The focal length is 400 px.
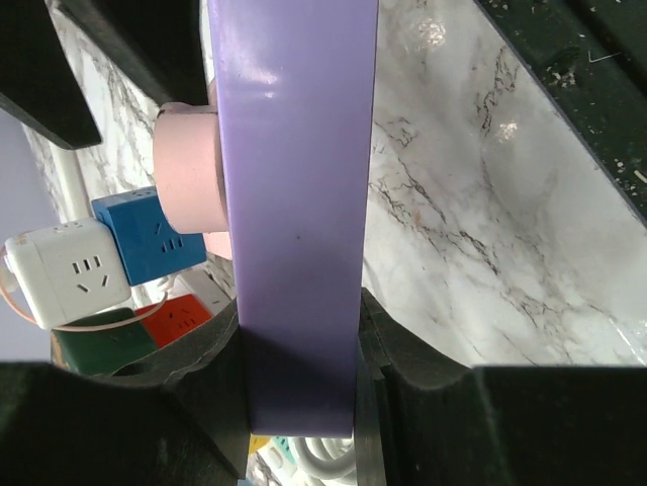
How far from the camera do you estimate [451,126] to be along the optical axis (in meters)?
0.216

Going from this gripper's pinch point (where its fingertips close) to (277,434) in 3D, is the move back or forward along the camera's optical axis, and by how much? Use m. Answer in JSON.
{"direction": "back", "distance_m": 0.033}

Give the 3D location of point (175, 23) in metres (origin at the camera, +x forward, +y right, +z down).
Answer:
(0.121, -0.047, -0.069)

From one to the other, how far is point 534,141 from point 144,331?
11.88 inches

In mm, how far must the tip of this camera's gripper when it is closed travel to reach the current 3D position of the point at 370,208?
125

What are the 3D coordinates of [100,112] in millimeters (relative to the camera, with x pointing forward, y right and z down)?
(514, -296, -177)

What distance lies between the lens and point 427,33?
0.215 meters

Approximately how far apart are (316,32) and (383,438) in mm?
71

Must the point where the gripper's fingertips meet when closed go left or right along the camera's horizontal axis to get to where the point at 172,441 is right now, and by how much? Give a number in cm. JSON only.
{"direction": "left", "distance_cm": 1.7}

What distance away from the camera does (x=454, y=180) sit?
22.0cm

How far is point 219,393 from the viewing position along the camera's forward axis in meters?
0.084

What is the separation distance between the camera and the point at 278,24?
0.229 feet

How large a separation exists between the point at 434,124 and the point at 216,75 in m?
0.173

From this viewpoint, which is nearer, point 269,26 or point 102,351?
point 269,26

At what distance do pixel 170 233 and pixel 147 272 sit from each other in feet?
0.113

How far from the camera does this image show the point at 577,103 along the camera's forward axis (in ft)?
0.582

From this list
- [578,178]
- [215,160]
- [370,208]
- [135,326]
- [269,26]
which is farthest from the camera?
[135,326]

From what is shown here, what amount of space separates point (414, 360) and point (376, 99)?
0.655 ft

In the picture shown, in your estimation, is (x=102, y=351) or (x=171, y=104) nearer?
(x=171, y=104)

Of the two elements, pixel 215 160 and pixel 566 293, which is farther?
pixel 566 293

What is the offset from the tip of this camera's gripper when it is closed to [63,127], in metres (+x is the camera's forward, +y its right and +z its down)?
(0.004, -0.097, -0.066)

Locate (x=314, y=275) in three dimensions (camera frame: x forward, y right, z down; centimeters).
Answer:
(9.2, -0.3, 0.6)

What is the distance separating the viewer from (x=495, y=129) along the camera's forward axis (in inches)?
7.90

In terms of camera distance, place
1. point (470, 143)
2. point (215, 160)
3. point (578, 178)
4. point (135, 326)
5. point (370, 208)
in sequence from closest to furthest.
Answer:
1. point (215, 160)
2. point (578, 178)
3. point (470, 143)
4. point (370, 208)
5. point (135, 326)

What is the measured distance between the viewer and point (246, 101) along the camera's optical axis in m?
0.075

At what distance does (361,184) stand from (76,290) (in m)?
0.257

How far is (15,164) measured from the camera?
2.418ft
